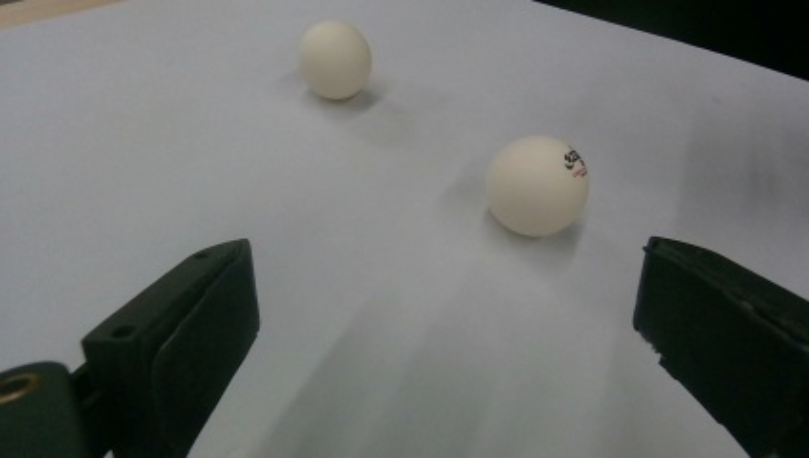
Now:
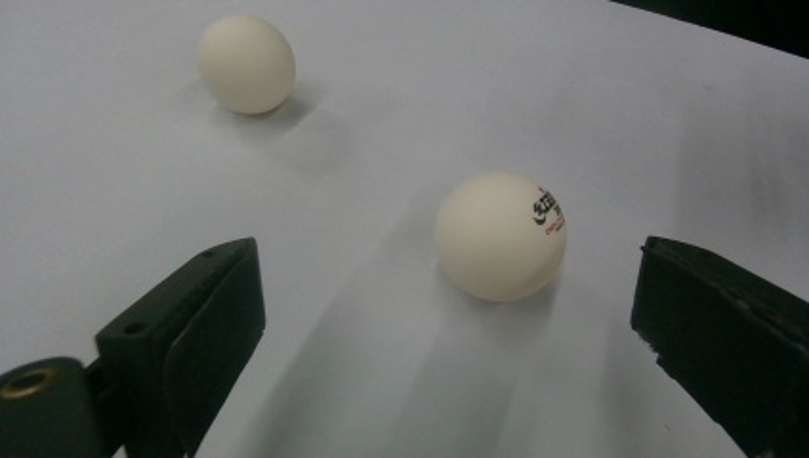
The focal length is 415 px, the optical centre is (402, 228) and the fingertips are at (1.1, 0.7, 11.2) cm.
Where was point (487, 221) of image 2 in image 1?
[529, 167]
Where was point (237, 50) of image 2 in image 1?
[331, 47]
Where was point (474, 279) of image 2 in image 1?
[515, 215]
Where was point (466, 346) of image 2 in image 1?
[499, 280]
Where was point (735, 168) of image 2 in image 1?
[736, 164]
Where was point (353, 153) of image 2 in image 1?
[415, 132]
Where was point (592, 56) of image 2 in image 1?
[615, 70]
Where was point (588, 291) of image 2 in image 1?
[606, 241]
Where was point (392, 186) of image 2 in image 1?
[446, 157]
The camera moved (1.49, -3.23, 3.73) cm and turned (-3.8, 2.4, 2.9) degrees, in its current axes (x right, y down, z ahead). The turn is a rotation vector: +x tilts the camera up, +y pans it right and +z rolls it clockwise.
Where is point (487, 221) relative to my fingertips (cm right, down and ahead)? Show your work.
Match in image 1: (529, 167)
Lens distortion: small
With the camera's turn undone = (529, 167) rotated by (3.8, -2.4, -2.9) degrees = (508, 134)
Parallax in y = 134 - 221 = -87 px
Pixels from centre = 134 - 228 = -94 px
Depth = (focal length · move down - pixels from centre · move ahead) / parallax = (415 · (-3.23) - (-94) · 3.73) / (-87) = (-1340.45 - (-350.62)) / (-87) = -989.83 / (-87) = 11.4 cm
Right of the camera = (x - centre x) · depth / focal length = (487 - 402) · 11.4 / 415 = 2.3 cm
Down from the camera = (y - centre y) · depth / focal length = (221 - 228) · 11.4 / 415 = -0.2 cm
Offset = (right, down, depth) - fingertips = (2.3, -0.2, 11.4) - (1.1, 0.7, 11.2) = (1.2, -0.9, 0.2) cm
If I closed now, would that point be between the fingertips? yes
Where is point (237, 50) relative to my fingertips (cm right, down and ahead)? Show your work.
Match in image 1: (331, 47)
Lens distortion: small
With the camera's turn undone = (331, 47) rotated by (3.8, -2.4, -2.9) degrees = (300, 16)
Parallax in x = 300 - 237 = 63 px
Pixels from centre = 300 - 402 = -102 px
Depth = (focal length · move right - pixels from centre · move ahead) / parallax = (415 · 1.49 - (-102) · 3.73) / 63 = (618.35 - (-380.46)) / 63 = 998.81 / 63 = 15.9 cm
Right of the camera = (x - centre x) · depth / focal length = (237 - 402) · 15.9 / 415 = -6.3 cm
Down from the camera = (y - centre y) · depth / focal length = (50 - 228) · 15.9 / 415 = -6.8 cm
Offset = (right, down, depth) - fingertips = (-6.3, -6.8, 15.9) - (1.1, 0.7, 11.2) = (-7.4, -7.5, 4.7) cm
If I closed now, would that point be between the fingertips? no
